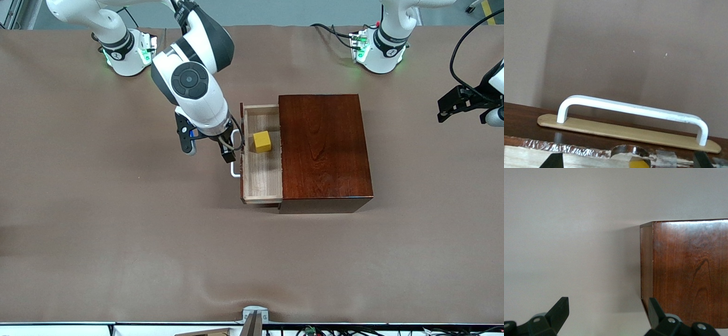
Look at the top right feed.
1. How much farther forward along the gripper's axis is the handle @ (633,111) than the fingertips?
2.9 inches
2. Hey, is the hand aimed at the handle @ (633,111) to within about 1.2 inches?
yes
